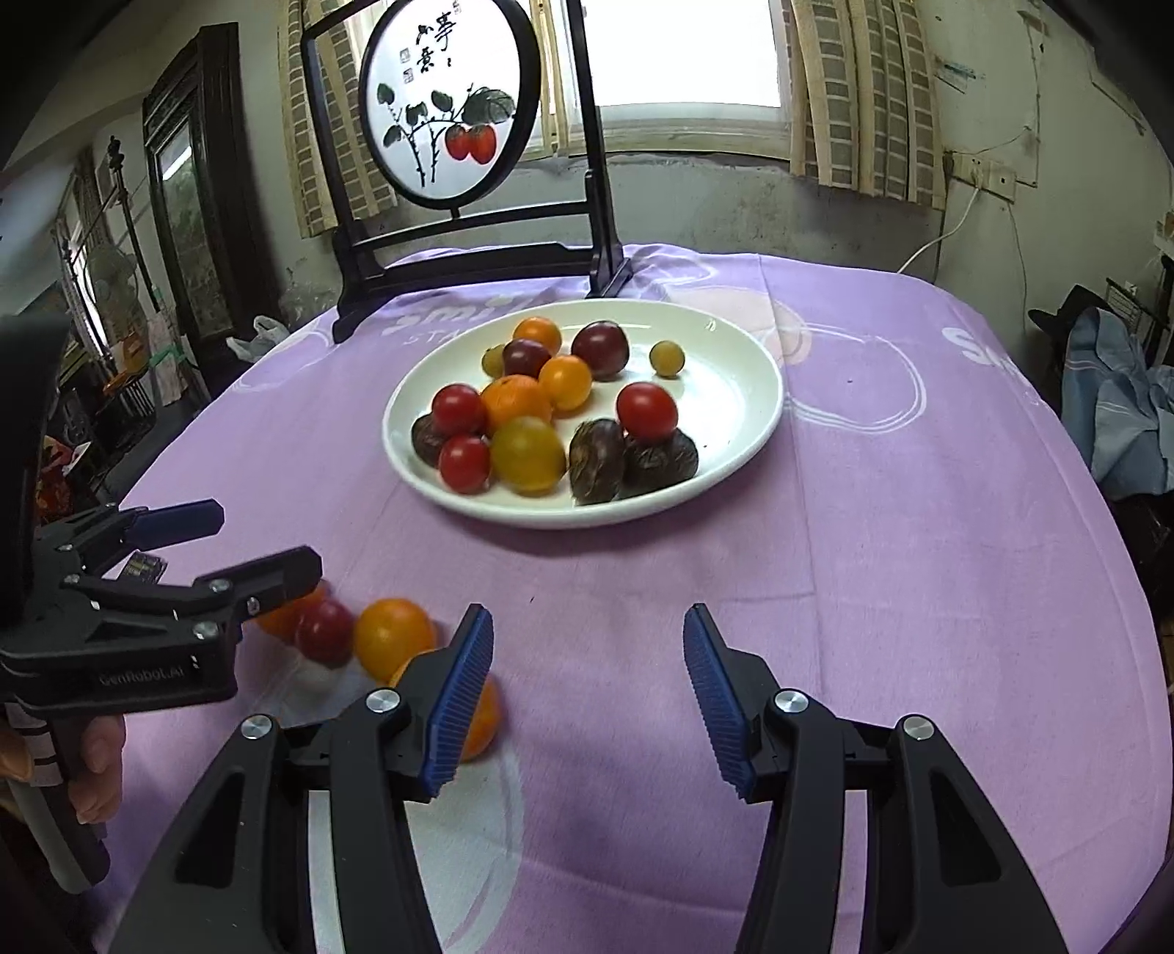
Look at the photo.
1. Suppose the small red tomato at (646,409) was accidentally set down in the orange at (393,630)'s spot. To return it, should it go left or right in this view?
right
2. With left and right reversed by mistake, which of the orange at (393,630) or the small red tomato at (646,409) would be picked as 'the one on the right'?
the orange
